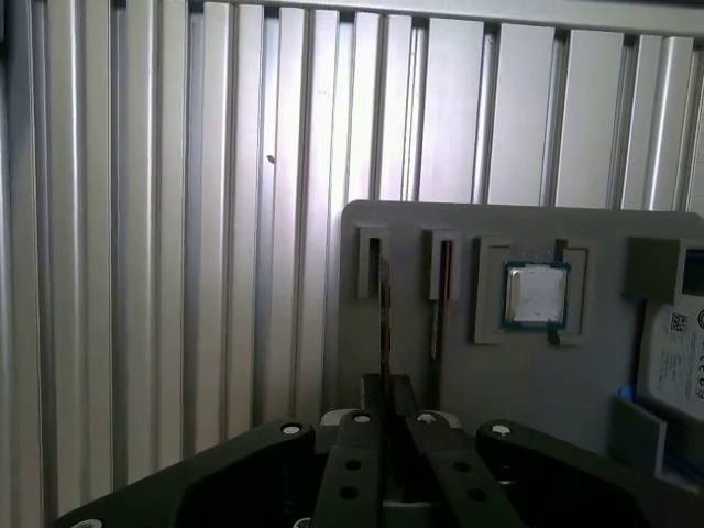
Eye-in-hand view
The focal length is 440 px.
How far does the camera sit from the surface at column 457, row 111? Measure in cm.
23.7 cm
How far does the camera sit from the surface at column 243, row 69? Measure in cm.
23.0 cm
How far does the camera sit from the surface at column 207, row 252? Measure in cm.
23.9 cm
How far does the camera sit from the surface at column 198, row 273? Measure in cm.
24.0 cm
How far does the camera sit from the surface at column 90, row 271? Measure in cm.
23.7 cm
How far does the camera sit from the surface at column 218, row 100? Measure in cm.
23.1 cm
